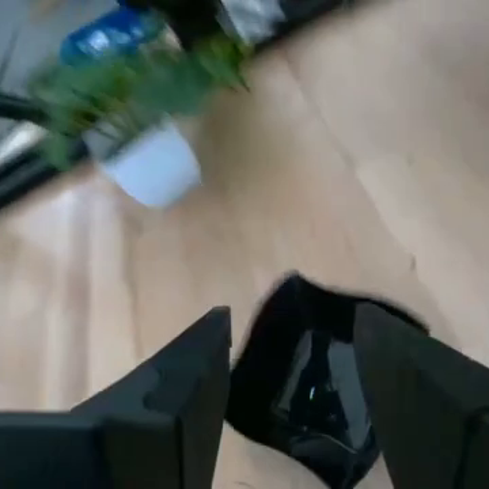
Q1. Moving the potted plant which way, right or left, would make it less off-centre in the picture?
A1. Right.

Q2. Would someone who claims the potted plant lies left of the image centre be mistaken?
A2. No.

